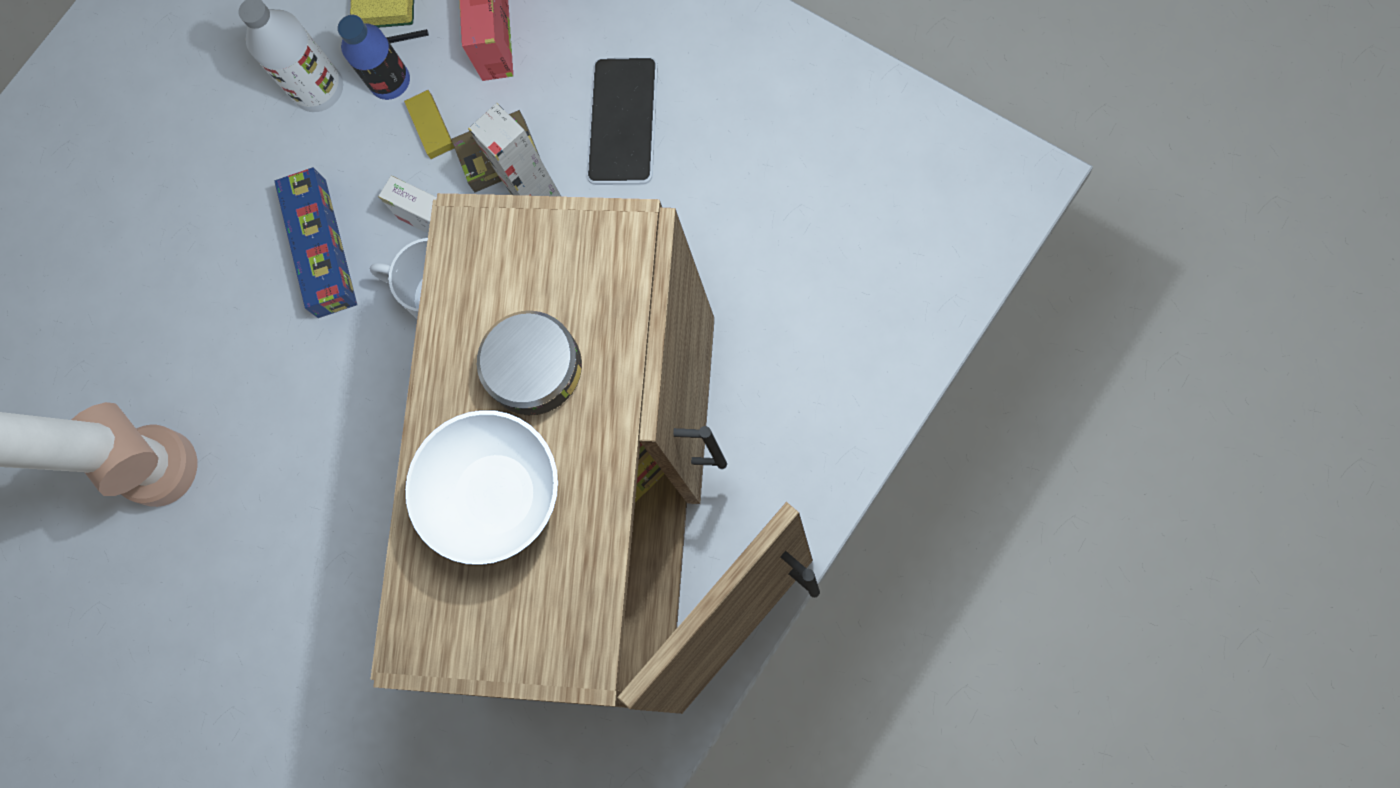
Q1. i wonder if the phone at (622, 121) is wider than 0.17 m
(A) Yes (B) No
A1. B

